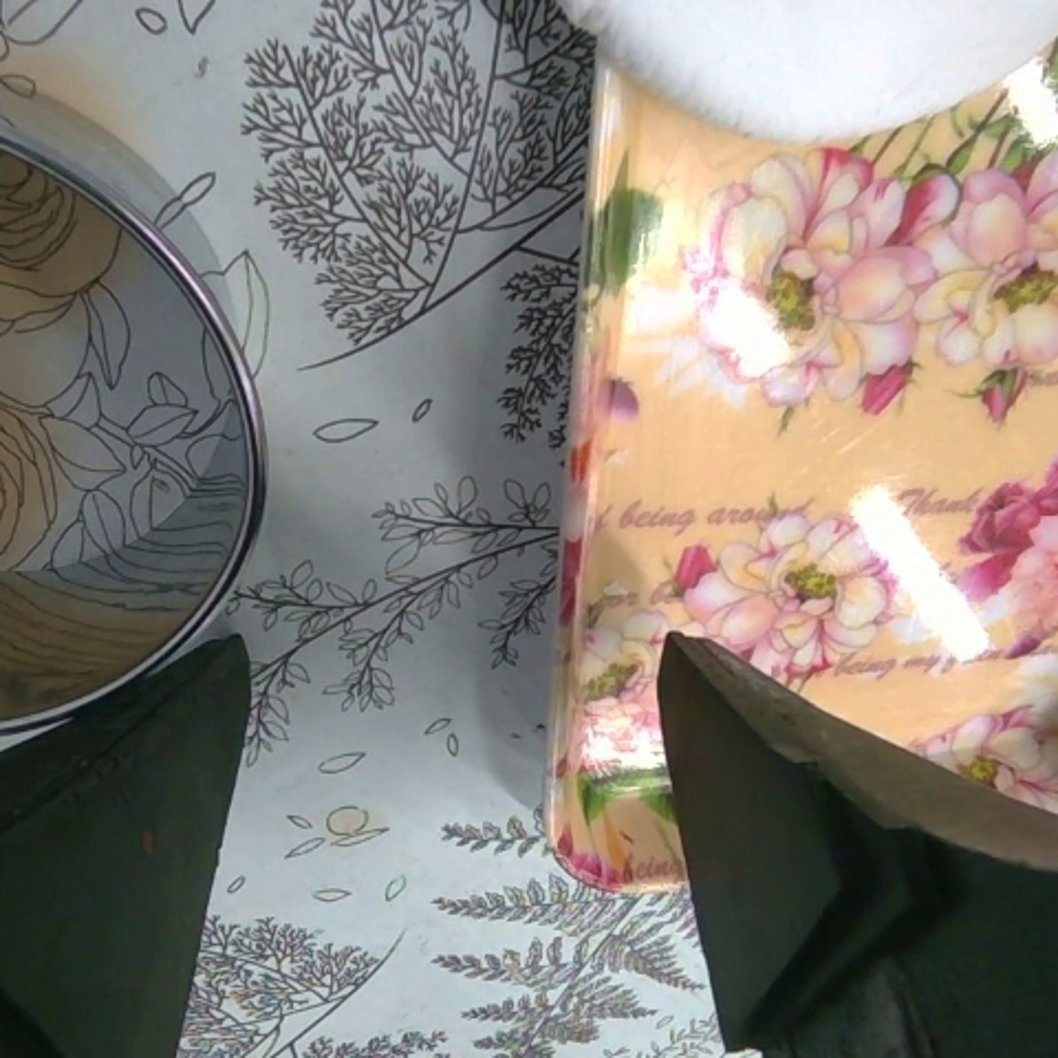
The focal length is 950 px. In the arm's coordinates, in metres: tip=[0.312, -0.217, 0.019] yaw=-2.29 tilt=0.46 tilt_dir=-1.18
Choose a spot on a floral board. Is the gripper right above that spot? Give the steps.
Floral board: pixel (986, 369)
Where the gripper would land: (443, 629)
Error right in the image ~ 0.086 m
Error up in the image ~ 0.042 m
Image right, in the arm's axes = (cos(yaw), sin(yaw)) = (cos(-2.29), sin(-2.29)) = (-0.659, -0.752)
Image up, in the arm's axes = (-sin(yaw), cos(yaw)) = (0.752, -0.659)
Move = error right * image right + error up * image up = 0.086 * (-0.659, -0.752) + 0.042 * (0.752, -0.659) = (-0.025, -0.092) m
Target = tip + move = (0.312, -0.217) + (-0.025, -0.092) = (0.287, -0.309) m
Distance to move = sqrt((-0.025)**2 + (-0.092)**2) = 0.095 m
Lined up (within 0.02 m)? 0.095 >= 0.02, so no
